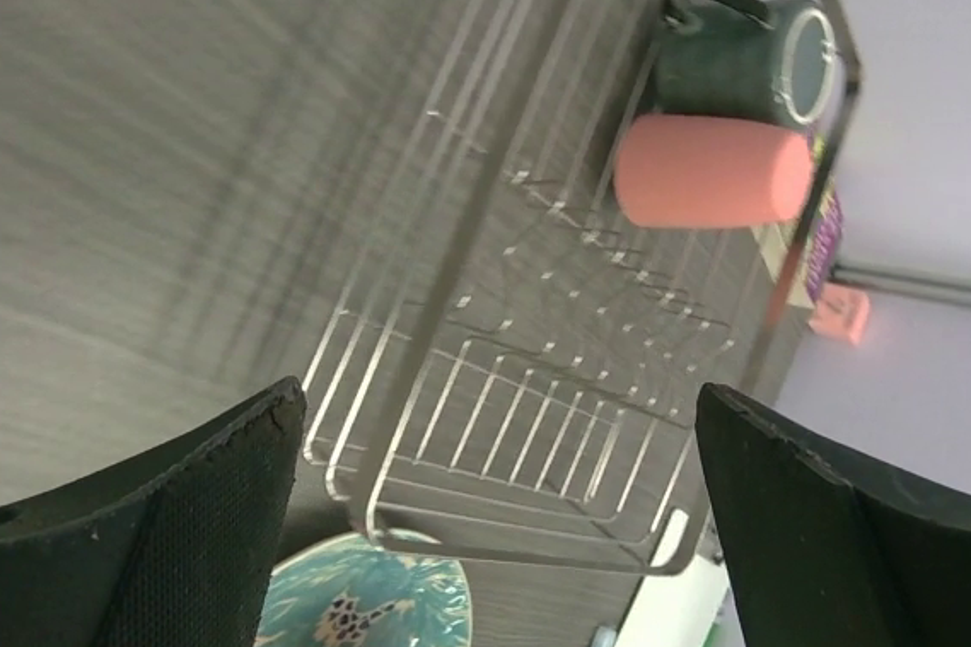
Moving forward 40 centimetres along where it's aimed, does the hand stay short of the pink cup? Write 1 for yes and 0 for no. Answer: 0
Moving forward 2.7 centimetres along where it's aimed, does the hand stay short of the plate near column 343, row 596? Write 1 for yes and 0 for no. Answer: 1
Is the plate right of the gripper or left of it? Answer: Left.
